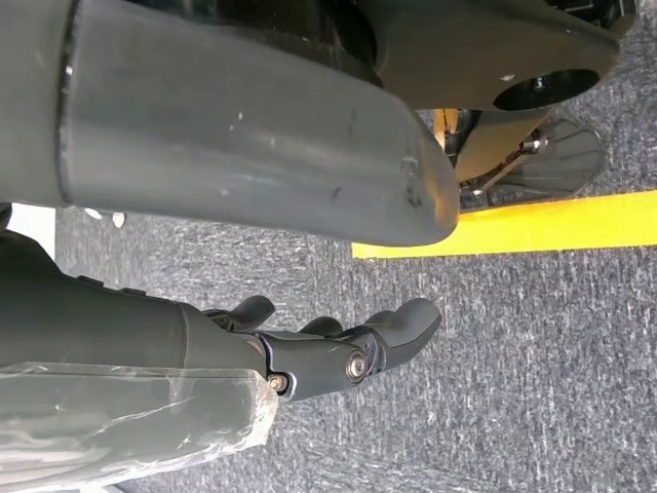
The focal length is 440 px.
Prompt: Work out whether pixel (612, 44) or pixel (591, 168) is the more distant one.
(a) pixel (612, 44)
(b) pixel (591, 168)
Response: (b)

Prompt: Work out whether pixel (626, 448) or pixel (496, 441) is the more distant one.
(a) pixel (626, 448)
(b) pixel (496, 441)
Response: (b)

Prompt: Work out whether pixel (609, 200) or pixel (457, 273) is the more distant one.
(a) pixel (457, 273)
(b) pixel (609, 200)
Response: (a)

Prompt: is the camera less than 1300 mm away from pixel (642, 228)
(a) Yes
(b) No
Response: (a)

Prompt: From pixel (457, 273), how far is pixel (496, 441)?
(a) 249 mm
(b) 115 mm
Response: (a)

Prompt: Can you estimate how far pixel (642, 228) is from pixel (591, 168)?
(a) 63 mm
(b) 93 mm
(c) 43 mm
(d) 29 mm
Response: (b)

